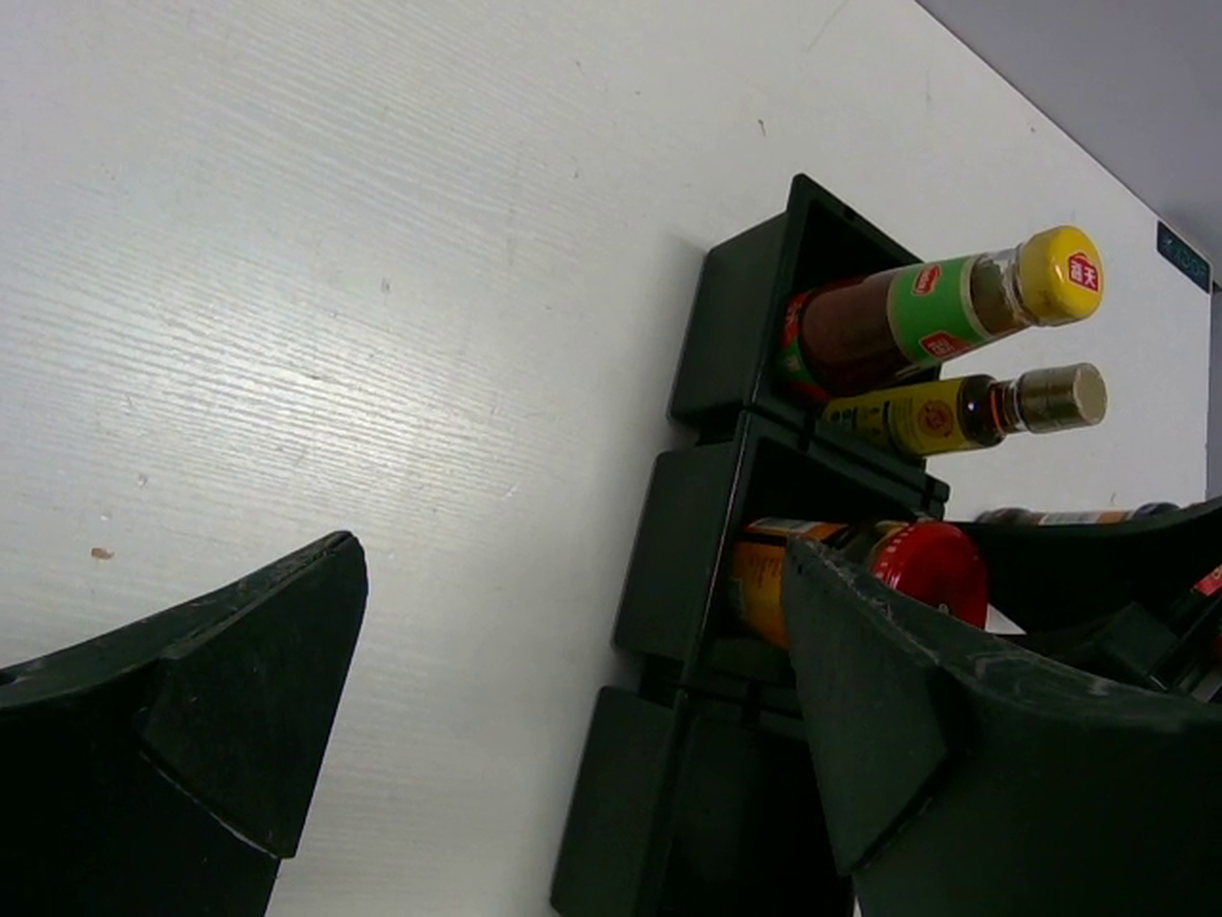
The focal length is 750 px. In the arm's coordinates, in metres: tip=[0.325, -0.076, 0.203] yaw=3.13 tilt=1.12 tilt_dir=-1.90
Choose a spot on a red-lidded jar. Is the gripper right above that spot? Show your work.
Red-lidded jar: at (925, 570)
Where the gripper would land: (342, 561)
Gap right in the picture ≈ 0.174 m
Gap up in the picture ≈ -0.004 m
Picture right, in the arm's axes = (cos(yaw), sin(yaw)) = (cos(3.13), sin(3.13)) = (-1.000, 0.012)
Picture up, in the arm's axes = (-sin(yaw), cos(yaw)) = (-0.012, -1.000)
Move = gap right · picture right + gap up · picture up = 0.174 · (-1.000, 0.012) + (-0.004) · (-0.012, -1.000) = (-0.174, 0.006) m
Target = tip + move = (0.325, -0.076) + (-0.174, 0.006) = (0.151, -0.070) m
Length of the move = √((-0.174)² + 0.006²) = 0.174 m
Lined up (within 0.02 m)? 0.174 ≥ 0.02, so no
